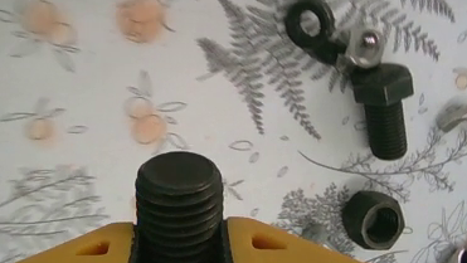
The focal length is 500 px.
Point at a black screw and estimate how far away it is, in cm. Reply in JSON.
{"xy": [382, 87], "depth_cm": 20.1}
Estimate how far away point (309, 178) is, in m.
0.221
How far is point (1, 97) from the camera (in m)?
0.184
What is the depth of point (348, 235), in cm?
22.5
